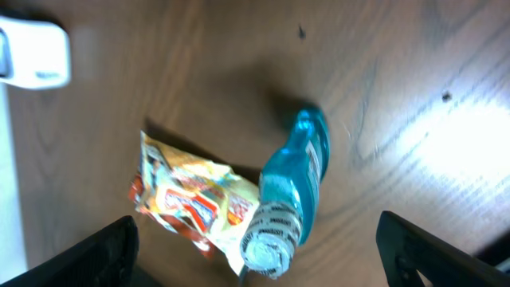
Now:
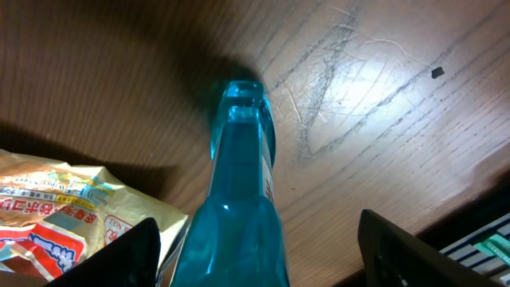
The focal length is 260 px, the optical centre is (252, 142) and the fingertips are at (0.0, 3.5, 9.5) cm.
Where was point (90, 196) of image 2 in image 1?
[222, 182]
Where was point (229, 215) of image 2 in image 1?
[288, 154]
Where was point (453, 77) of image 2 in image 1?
[461, 101]
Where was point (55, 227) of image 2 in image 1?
[204, 197]
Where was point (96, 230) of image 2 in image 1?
[224, 201]
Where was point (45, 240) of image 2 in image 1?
[199, 203]
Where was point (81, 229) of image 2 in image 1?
[216, 200]
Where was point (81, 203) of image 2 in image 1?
[217, 187]
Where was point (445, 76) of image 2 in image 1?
[453, 100]
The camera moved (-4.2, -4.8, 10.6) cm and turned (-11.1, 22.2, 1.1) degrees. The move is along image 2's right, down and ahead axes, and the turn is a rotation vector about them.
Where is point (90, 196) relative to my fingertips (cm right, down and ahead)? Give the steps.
Same point in image 1: (222, 182)
Lens distortion: small
Without the rotation = (222, 182) rotated by (11.1, -22.2, -1.1) degrees = (110, 134)
Shift in y = 134 − 196 = -62 px
Pixels from centre = 134 − 142 = -8 px
Depth = (focal length × move down − pixels from centre × move ahead) / shift = (260 × (-4.8) − (-8) × 10.6) / (-62) = (-1248 − (-84.8)) / (-62) = -1163.2 / (-62) = 18.8 cm
Right of the camera = (x − centre x) × depth / focal length = (90 − 252) × 18.8 / 260 = -11.7 cm
Down from the camera = (y − centre y) × depth / focal length = (196 − 142) × 18.8 / 260 = 3.9 cm
Offset = (right, down, depth) − fingertips = (-11.7, 3.9, 18.8) − (0.0, 3.5, 9.5) = (-11.7, 0.4, 9.3) cm
Between the fingers? no
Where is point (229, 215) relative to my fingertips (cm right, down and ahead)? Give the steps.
Same point in image 1: (288, 154)
Lens distortion: small
Without the rotation = (288, 154) rotated by (11.1, -22.2, -1.1) degrees = (185, 103)
Shift in y = 103 − 215 = -112 px
Pixels from centre = 103 − 142 = -39 px
Depth = (focal length × move down − pixels from centre × move ahead) / shift = (260 × (-4.8) − (-39) × 10.6) / (-112) = (-1248 − (-413.4)) / (-112) = -834.6 / (-112) = 7.5 cm
Right of the camera = (x − centre x) × depth / focal length = (229 − 252) × 7.5 / 260 = -0.7 cm
Down from the camera = (y − centre y) × depth / focal length = (215 − 142) × 7.5 / 260 = 2.1 cm
Offset = (right, down, depth) − fingertips = (-0.7, 2.1, 7.5) − (0.0, 3.5, 9.5) = (-0.7, -1.4, -2.0) cm
Between the fingers? no
